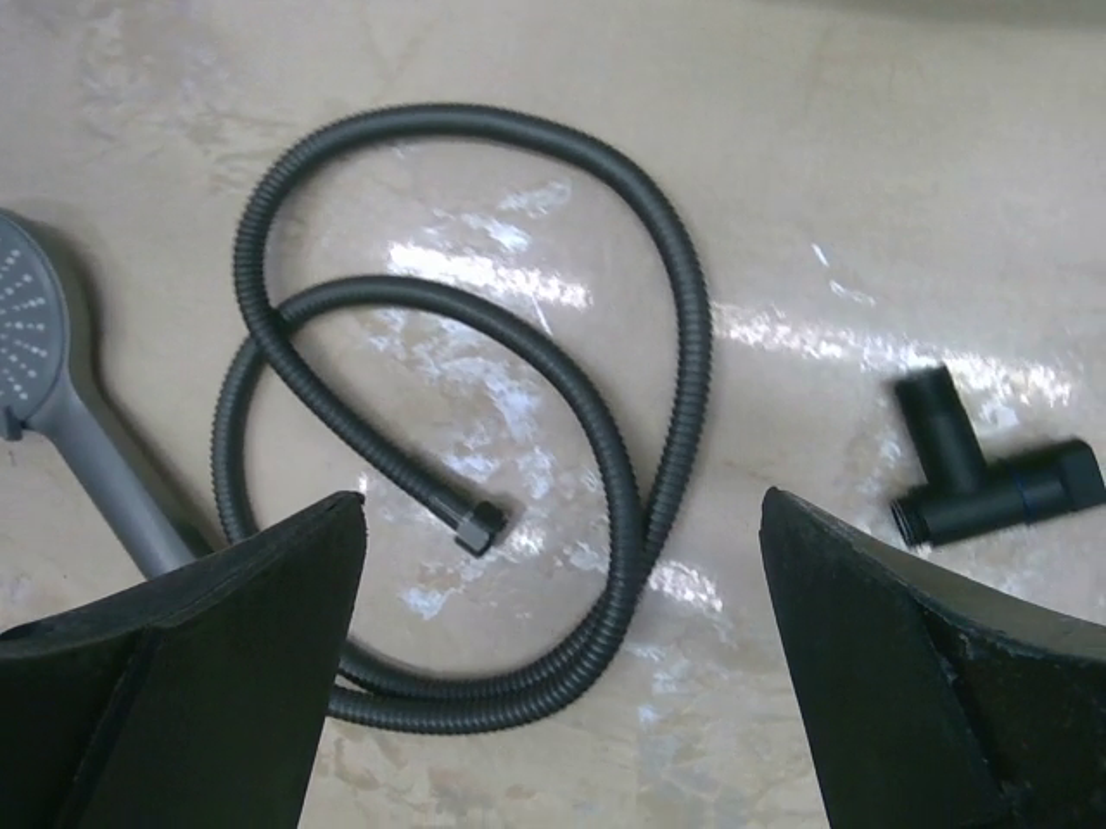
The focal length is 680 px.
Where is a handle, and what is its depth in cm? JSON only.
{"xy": [128, 491], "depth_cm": 32.3}
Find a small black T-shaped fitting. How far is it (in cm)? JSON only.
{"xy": [970, 496], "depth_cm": 23.1}
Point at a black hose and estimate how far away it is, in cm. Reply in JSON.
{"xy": [401, 700], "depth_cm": 29.5}
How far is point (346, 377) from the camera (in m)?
0.317
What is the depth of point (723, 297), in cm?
27.1
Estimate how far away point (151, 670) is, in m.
0.074
